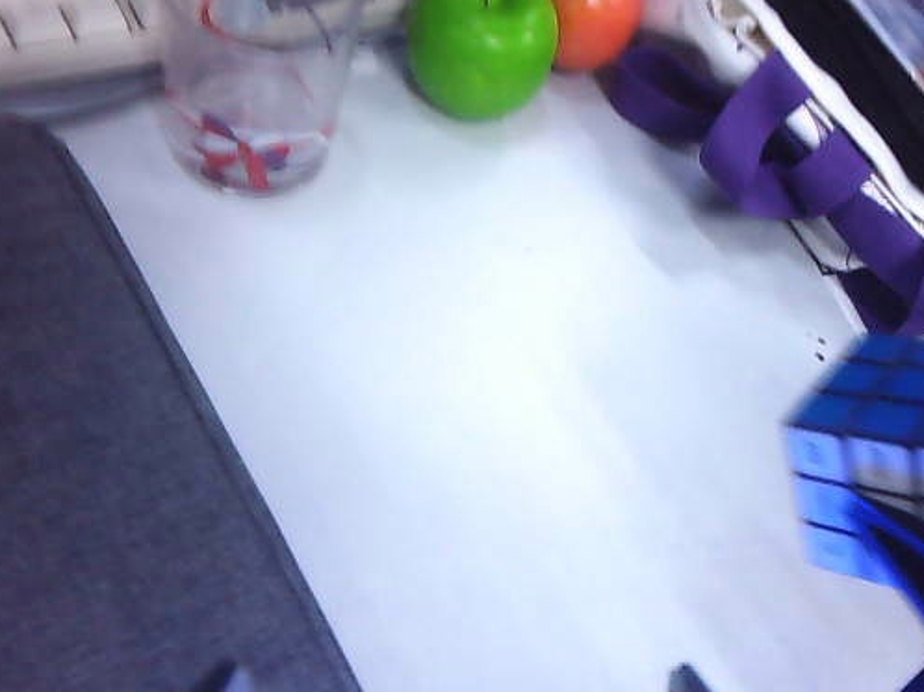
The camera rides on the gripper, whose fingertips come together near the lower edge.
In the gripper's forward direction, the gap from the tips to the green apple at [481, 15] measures 15.0in.
